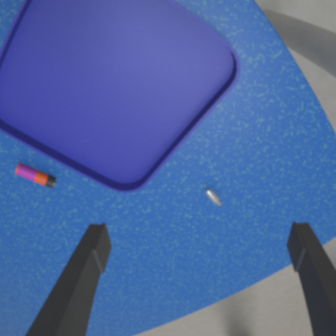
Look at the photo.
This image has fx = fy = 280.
* **depth of the battery at pixel [35, 175]:** 307 millimetres
* **sensor-to-spot at pixel [326, 27] distance:** 826 millimetres
* **the plug at pixel [213, 196] depth from viewpoint:** 342 millimetres
